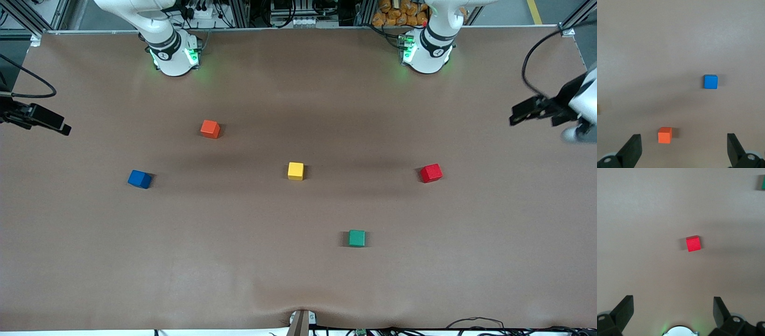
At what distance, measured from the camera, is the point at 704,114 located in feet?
2.07

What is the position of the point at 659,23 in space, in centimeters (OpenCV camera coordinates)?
(-8.4, -23.6, 57.8)

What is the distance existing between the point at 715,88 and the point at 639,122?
0.38 metres

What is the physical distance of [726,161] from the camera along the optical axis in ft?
2.19

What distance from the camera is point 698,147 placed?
67.0cm

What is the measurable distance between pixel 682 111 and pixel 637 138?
1.652 feet

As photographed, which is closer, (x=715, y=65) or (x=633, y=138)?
(x=633, y=138)

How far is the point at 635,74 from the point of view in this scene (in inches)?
25.08

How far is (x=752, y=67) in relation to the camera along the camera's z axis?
562 millimetres

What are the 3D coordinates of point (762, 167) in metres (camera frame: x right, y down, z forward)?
(0.056, 0.057, 0.095)

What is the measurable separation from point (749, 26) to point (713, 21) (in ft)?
0.45

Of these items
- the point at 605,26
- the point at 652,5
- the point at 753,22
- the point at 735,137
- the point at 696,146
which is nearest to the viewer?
the point at 735,137

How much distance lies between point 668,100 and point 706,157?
0.33 meters

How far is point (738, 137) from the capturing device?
633 mm

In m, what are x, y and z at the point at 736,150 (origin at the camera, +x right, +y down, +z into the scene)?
(0.045, 0.054, 0.114)

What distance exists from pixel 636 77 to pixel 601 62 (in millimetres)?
160

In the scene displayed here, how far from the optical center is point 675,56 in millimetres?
598

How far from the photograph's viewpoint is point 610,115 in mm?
695

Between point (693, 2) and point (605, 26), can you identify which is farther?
point (605, 26)

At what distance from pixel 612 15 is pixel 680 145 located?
61.9 centimetres

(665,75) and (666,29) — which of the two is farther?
(665,75)

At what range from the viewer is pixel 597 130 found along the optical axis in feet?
2.37

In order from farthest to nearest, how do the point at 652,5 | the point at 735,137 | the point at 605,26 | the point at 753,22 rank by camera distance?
the point at 605,26 → the point at 652,5 → the point at 753,22 → the point at 735,137
